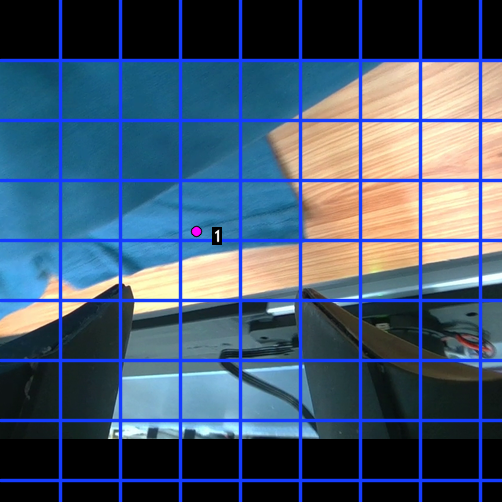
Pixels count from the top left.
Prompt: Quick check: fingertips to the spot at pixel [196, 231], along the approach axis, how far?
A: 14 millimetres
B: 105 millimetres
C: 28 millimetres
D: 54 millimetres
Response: D

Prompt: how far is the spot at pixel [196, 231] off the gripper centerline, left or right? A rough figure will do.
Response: Left: 9 millimetres

